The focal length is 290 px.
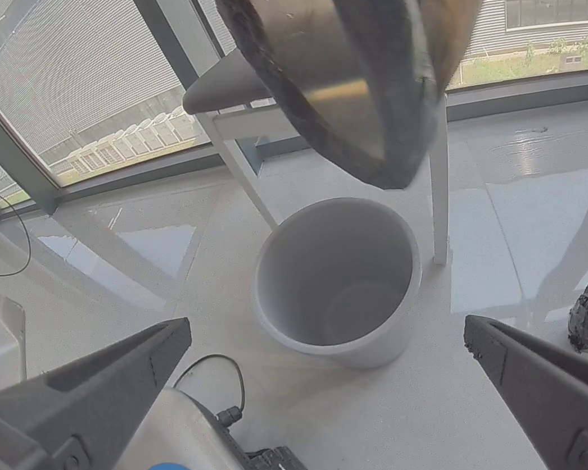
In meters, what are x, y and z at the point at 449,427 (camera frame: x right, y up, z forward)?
(0.238, -0.323, 0.396)

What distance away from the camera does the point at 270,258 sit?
0.447 meters

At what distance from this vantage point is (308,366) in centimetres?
54.7

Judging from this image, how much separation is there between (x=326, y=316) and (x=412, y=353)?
0.179m

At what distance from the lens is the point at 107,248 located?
1034 mm

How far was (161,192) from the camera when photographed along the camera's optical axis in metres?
1.108

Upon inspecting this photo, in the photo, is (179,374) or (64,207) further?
(64,207)

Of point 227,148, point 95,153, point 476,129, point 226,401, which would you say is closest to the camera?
point 227,148

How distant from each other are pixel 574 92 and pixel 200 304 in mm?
1217

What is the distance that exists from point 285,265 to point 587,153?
796mm

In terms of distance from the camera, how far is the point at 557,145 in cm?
55.4

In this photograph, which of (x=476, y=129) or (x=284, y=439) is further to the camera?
(x=476, y=129)

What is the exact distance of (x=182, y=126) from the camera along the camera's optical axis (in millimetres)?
990

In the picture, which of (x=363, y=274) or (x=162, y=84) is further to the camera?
(x=162, y=84)

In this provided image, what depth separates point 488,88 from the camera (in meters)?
0.684

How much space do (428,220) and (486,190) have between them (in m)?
0.166

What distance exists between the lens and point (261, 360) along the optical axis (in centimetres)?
58.7

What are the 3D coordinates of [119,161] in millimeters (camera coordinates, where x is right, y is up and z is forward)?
(-814, 308, 1208)

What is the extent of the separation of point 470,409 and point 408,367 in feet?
0.421

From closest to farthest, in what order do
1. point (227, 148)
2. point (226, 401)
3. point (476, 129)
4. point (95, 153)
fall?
point (227, 148), point (226, 401), point (476, 129), point (95, 153)

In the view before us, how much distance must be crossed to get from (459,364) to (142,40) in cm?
115.0

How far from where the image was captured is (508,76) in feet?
2.133

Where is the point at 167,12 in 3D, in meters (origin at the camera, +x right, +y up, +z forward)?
(-0.335, 0.536, 0.562)
